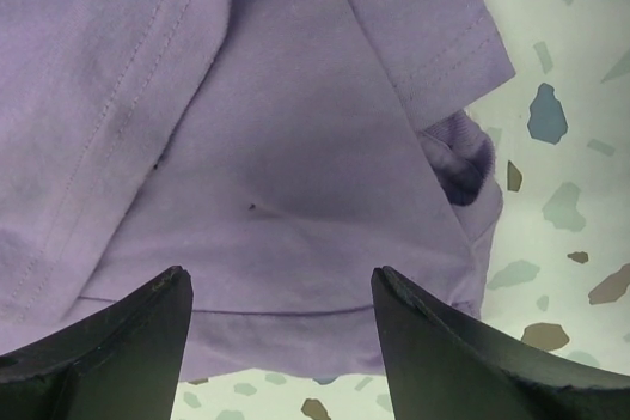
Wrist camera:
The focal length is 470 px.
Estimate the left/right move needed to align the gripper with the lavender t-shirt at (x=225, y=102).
left: 18mm

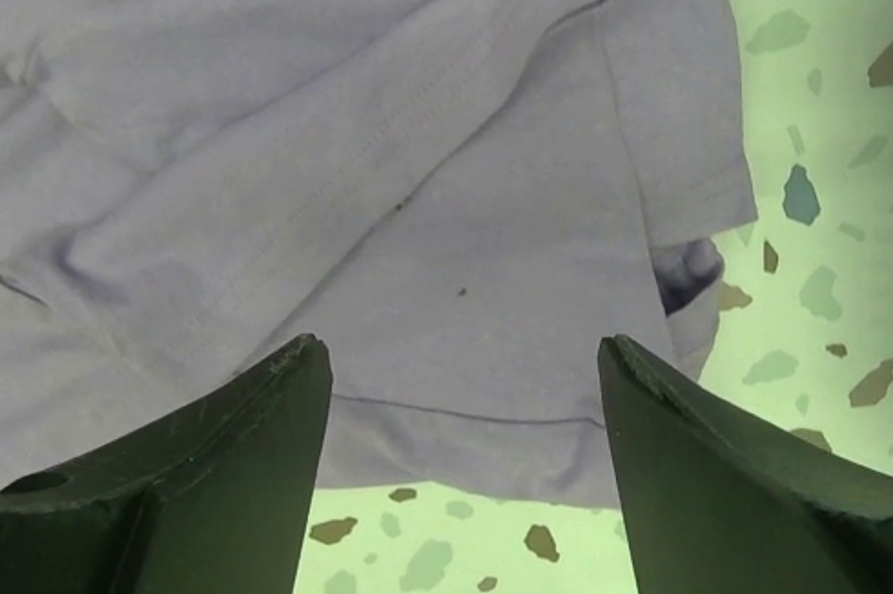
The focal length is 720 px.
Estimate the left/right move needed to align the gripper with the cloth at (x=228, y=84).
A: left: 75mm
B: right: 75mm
A: left: 75mm

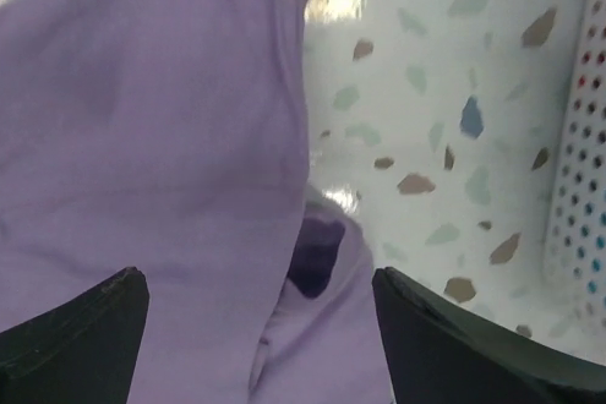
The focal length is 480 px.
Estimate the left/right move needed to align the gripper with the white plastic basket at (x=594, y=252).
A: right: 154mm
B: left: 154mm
A: right: 154mm

